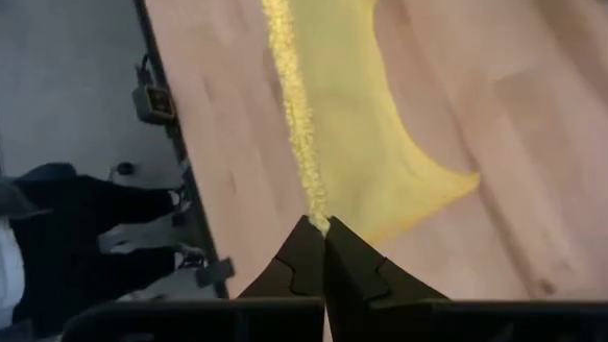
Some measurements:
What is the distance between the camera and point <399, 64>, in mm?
Roughly 391 millimeters.

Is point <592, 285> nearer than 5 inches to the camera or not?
No.

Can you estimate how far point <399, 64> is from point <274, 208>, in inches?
Roughly 9.0 inches.

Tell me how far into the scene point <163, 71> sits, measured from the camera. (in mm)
Roughly 499 millimeters.

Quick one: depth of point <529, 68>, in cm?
Roughly 35.0 centimeters.

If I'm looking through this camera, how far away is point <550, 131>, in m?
Roughly 0.342 meters.

